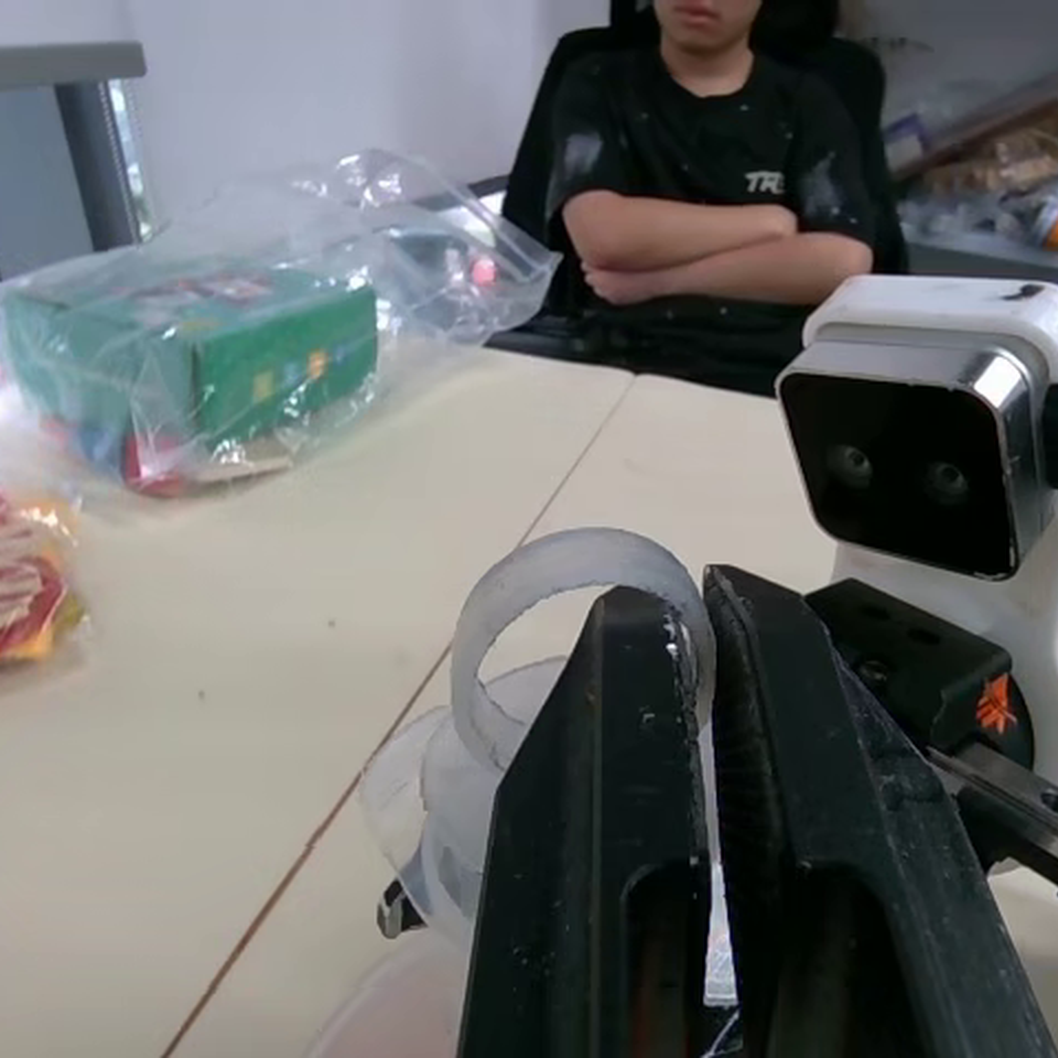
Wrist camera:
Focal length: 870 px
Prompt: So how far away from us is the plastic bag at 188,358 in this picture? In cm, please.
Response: 43.2 cm.

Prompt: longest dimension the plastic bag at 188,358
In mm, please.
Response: 333 mm.

